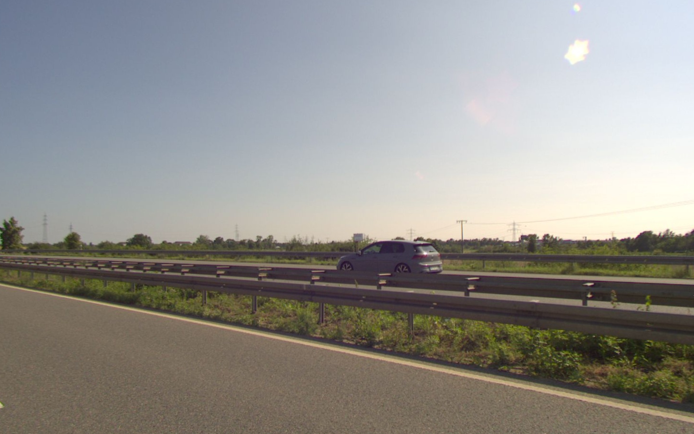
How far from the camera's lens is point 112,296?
12744 mm

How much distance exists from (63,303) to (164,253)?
3231 centimetres

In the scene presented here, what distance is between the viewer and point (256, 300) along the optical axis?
435 inches

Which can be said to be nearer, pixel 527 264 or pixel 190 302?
pixel 190 302

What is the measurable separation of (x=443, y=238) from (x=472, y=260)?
1338 millimetres

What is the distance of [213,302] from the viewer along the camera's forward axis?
453 inches

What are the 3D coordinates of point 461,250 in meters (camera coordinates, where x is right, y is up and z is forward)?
(3.67, -1.04, 15.14)

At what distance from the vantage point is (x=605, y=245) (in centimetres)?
2464

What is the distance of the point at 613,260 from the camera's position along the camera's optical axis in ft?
60.7

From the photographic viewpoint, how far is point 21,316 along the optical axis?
32.0 ft

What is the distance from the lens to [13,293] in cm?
1500

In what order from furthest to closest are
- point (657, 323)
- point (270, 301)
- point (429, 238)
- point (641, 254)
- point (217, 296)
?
point (641, 254) → point (429, 238) → point (217, 296) → point (270, 301) → point (657, 323)

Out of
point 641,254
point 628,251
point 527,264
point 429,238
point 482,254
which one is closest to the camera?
point 482,254

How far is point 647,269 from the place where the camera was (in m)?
18.2

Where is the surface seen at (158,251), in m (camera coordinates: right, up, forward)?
(-20.76, -3.70, 52.64)

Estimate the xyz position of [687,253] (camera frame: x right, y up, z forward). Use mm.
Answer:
(12239, -1271, 16892)

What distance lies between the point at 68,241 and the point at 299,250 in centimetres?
4910

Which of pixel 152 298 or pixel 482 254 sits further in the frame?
pixel 482 254

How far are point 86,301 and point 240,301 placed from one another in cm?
442

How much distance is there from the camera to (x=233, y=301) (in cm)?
1134

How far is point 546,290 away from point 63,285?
53.9 ft

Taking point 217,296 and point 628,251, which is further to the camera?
point 628,251

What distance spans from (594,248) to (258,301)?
62.2 feet
